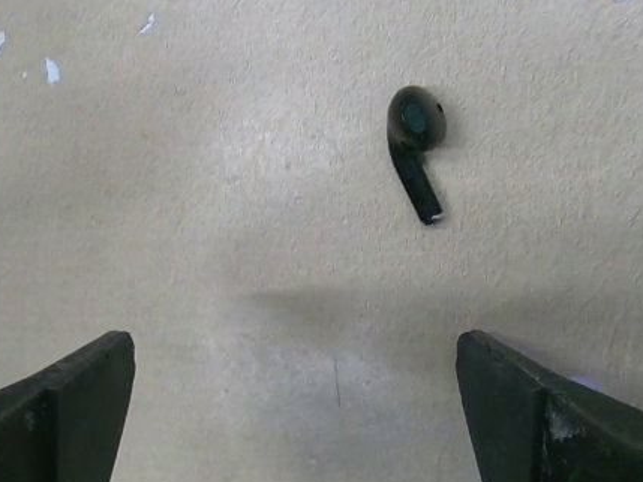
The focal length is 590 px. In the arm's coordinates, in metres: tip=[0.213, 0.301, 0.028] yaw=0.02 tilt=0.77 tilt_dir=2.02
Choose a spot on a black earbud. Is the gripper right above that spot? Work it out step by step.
Black earbud: pixel (415, 114)
Spot straight below the gripper: (321, 326)
Error right in the picture ≈ 0.029 m
Error up in the picture ≈ 0.055 m
Picture right, in the arm's axes = (cos(yaw), sin(yaw)) = (cos(0.02), sin(0.02)) = (1.000, 0.020)
Picture up, in the arm's axes = (-sin(yaw), cos(yaw)) = (-0.020, 1.000)
Move = error right * picture right + error up * picture up = 0.029 * (1.000, 0.020) + 0.055 * (-0.020, 1.000) = (0.028, 0.056) m
Goal = tip + move = (0.213, 0.301) + (0.028, 0.056) = (0.241, 0.357) m
Distance to move = sqrt(0.028^2 + 0.056^2) = 0.063 m
Lined up (within 0.02 m)? 0.063 >= 0.02, so no
